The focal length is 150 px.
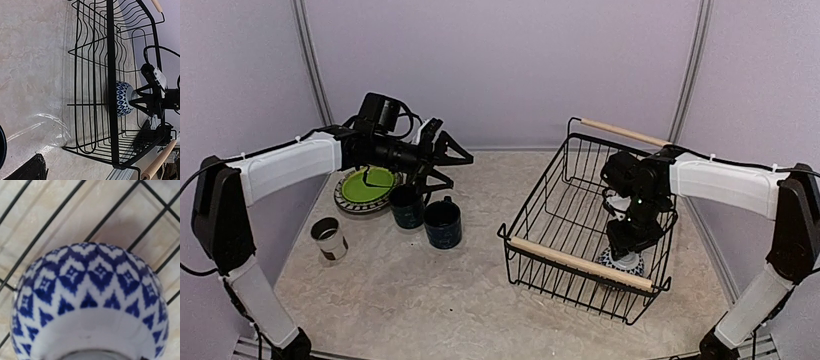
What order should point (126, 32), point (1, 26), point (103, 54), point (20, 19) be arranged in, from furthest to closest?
point (126, 32), point (103, 54), point (20, 19), point (1, 26)

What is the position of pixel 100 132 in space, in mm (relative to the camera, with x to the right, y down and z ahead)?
(30, 125, 442)

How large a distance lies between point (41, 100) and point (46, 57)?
94 millimetres

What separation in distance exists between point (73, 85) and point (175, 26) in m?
0.544

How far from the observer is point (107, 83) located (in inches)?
19.43

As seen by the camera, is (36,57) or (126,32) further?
(126,32)

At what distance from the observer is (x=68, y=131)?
35.3 cm

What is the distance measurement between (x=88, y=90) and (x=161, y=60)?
450mm

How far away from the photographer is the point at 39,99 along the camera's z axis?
0.303m

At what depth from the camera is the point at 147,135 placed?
63.4 cm

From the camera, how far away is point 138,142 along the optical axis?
613 millimetres

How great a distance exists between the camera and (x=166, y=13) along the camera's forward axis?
58.0 cm

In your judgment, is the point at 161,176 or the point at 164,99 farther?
the point at 161,176

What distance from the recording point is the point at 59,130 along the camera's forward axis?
335mm

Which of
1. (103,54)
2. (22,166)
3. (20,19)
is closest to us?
(22,166)

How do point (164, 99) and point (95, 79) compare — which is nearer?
point (164, 99)

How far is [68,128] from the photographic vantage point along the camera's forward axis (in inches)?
13.98

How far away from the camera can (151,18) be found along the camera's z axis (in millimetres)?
480

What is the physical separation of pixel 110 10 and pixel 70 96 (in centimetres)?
21.5

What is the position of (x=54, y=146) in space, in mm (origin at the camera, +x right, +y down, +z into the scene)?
(-81, 123, 317)

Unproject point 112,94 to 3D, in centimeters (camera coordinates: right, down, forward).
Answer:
(3.4, 0.8, 23.4)

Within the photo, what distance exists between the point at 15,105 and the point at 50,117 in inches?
3.41

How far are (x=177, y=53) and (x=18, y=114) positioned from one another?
0.672 meters
